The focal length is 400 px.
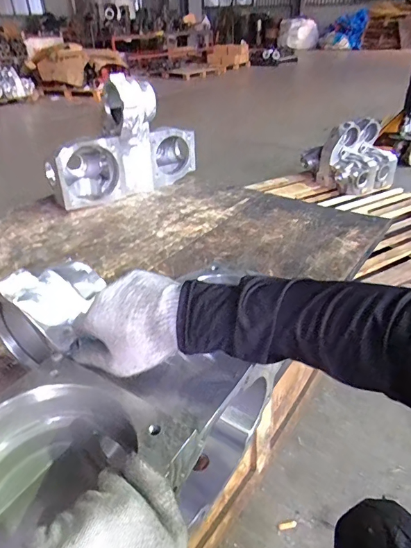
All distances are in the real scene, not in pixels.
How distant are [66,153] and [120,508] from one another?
3.253 ft

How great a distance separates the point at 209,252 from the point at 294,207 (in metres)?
0.352

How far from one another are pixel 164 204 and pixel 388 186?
1.587 meters

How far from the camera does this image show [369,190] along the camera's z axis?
2.260 meters

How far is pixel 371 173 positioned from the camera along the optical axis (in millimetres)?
2263

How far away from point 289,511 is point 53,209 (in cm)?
99.2

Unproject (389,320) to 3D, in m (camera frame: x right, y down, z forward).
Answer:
(0.139, 0.035, 0.302)

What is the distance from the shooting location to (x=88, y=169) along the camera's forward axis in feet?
4.041

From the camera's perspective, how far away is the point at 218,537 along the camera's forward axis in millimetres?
839

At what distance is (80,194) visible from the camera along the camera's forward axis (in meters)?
1.210

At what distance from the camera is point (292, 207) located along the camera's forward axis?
112.0cm

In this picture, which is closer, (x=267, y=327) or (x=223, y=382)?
(x=267, y=327)

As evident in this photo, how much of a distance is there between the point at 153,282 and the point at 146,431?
135 mm

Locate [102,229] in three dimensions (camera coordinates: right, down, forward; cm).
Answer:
(-26.8, -11.6, 104.1)

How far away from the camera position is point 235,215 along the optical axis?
108.5 centimetres

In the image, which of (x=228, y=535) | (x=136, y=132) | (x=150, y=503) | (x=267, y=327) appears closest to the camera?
(x=150, y=503)

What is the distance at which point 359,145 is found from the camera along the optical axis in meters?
2.322

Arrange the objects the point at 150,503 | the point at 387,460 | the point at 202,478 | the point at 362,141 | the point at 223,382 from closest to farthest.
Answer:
the point at 150,503
the point at 223,382
the point at 202,478
the point at 387,460
the point at 362,141

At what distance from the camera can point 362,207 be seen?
6.656ft

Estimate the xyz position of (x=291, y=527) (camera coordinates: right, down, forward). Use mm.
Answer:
(189, 556, 876)

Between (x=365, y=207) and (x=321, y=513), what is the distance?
1.528 m

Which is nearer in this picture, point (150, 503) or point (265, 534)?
point (150, 503)

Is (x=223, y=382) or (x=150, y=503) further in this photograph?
(x=223, y=382)
